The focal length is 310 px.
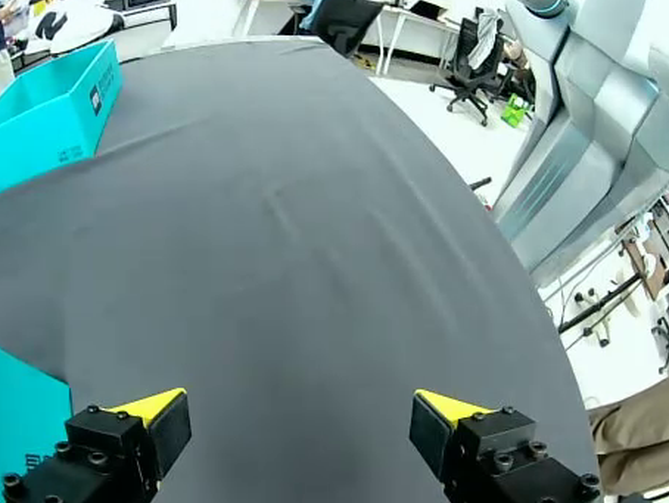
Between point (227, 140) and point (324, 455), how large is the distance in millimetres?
480

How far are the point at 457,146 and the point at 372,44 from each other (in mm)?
1914

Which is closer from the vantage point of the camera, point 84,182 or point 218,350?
point 218,350

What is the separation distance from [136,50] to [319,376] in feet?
11.119

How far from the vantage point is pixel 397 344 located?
1.090 ft

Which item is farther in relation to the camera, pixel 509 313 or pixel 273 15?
pixel 273 15

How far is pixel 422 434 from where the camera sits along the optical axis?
94 millimetres

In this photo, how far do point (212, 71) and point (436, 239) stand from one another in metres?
0.674

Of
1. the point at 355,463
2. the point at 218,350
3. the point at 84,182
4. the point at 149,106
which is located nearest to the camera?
the point at 355,463

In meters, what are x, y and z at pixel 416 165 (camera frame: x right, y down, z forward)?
(0.151, -0.157, 0.543)

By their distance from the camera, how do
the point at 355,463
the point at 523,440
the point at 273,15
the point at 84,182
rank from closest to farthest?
the point at 523,440 → the point at 355,463 → the point at 84,182 → the point at 273,15

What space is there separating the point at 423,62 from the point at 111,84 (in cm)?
412.0

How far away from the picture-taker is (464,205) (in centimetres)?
50.8

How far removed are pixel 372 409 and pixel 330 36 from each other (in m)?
2.373

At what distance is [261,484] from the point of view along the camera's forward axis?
21.9cm

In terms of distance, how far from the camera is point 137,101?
53.8cm

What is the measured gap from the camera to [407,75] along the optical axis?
2972 mm

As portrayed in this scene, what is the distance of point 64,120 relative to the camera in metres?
0.327

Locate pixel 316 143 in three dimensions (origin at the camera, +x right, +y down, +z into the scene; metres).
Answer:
(-0.029, -0.188, 0.520)

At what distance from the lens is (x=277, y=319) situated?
1.052 feet

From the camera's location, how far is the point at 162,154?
0.441 metres

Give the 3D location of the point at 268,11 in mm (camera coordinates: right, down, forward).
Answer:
(-551, -2366, 2321)

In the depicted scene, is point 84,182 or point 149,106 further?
point 149,106
